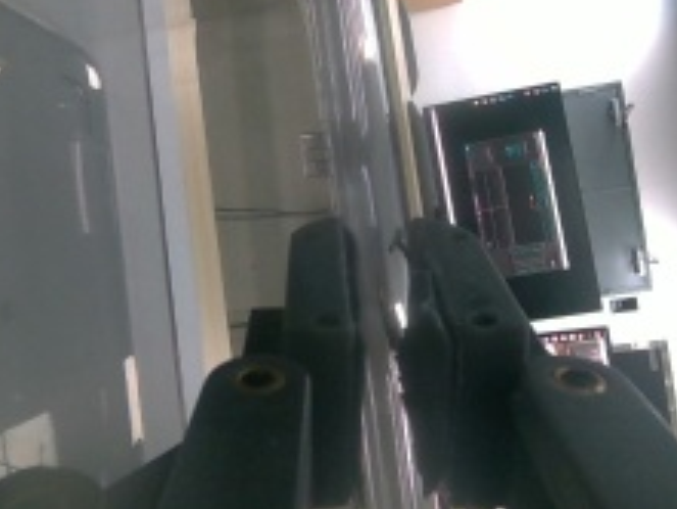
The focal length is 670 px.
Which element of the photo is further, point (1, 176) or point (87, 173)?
point (87, 173)

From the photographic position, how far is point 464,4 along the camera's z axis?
12.337ft

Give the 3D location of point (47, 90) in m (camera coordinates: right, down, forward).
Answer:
(-0.115, -0.065, 0.257)

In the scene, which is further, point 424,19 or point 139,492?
point 424,19

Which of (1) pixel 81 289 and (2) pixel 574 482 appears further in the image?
(1) pixel 81 289

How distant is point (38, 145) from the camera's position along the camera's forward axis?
0.246 metres

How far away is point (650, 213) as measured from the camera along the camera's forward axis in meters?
3.777

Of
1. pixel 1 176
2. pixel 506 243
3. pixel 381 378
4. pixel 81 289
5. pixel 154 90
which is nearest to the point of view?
pixel 381 378

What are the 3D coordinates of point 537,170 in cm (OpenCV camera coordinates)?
(51.8, -22.1, 174.4)

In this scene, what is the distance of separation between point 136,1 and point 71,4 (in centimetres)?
6.7

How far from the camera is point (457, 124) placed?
1.785m

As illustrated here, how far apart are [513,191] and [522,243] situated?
0.455 ft

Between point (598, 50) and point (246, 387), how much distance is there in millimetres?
4119

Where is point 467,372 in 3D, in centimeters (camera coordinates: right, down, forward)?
(1.4, 1.3, 7.6)

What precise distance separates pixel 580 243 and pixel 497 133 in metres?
0.356

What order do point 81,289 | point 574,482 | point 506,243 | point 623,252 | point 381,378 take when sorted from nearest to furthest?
point 574,482, point 381,378, point 81,289, point 506,243, point 623,252

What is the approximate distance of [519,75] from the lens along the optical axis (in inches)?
148.26

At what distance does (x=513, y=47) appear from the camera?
375.9 centimetres

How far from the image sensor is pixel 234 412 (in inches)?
2.57

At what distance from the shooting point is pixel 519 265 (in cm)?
174.4

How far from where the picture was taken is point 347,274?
0.090 meters

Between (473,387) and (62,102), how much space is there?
242 millimetres

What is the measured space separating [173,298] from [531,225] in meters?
1.530
